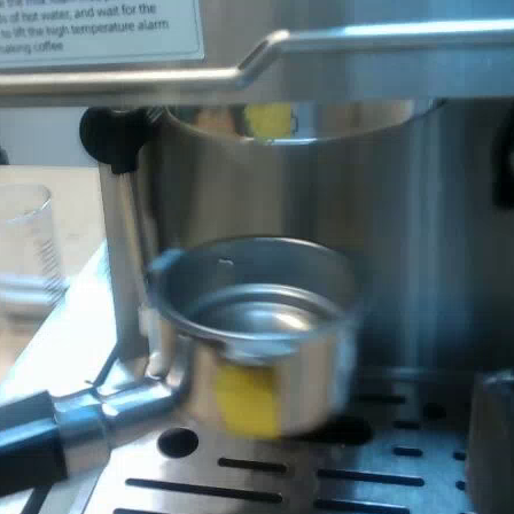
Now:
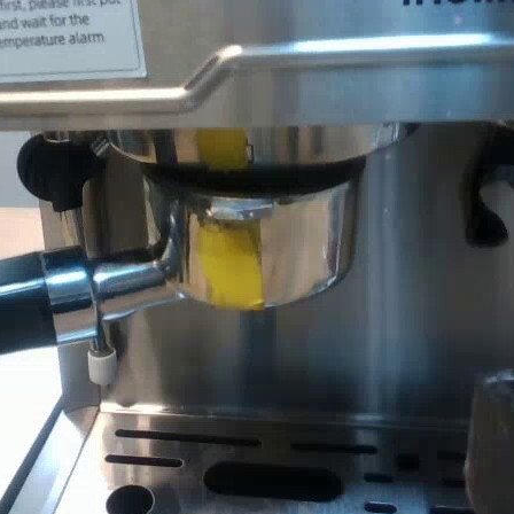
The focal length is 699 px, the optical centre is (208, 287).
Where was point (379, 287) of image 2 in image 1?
[414, 248]
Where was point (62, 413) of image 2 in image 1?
[116, 362]
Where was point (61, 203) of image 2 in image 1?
[118, 166]
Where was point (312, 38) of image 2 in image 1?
[352, 25]
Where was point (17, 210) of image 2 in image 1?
[69, 171]
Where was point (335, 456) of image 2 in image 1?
[368, 405]
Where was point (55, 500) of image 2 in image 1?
hidden
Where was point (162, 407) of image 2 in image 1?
hidden
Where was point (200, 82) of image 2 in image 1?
[251, 63]
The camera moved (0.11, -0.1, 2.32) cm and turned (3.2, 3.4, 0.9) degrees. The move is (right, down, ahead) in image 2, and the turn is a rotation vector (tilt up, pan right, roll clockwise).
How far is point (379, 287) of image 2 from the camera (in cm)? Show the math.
Match in image 1: (414, 248)
Lens distortion: small
Without the rotation = (414, 248) rotated by (-3.2, -3.4, -0.9) degrees = (369, 285)
Shift in x = 369 - 379 = -10 px
Pixels from centre = 369 - 208 = 161 px
Depth = (focal length × move right - pixels from centre × move ahead) / shift = (699 × 0.11 - 161 × 2.32) / (-10) = (76.89 - 373.52) / (-10) = -296.63 / (-10) = 29.7 cm
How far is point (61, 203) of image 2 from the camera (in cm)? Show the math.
Match in image 1: (118, 166)
Lens distortion: small
Without the rotation = (118, 166) rotated by (-3.2, -3.4, -0.9) degrees = (75, 207)
Shift in x = 75 - 61 = 14 px
Pixels from centre = 75 - 208 = -133 px
Depth = (focal length × move right - pixels from centre × move ahead) / shift = (699 × 0.11 - (-133) × 2.32) / 14 = (76.89 - (-308.56)) / 14 = 385.45 / 14 = 27.5 cm
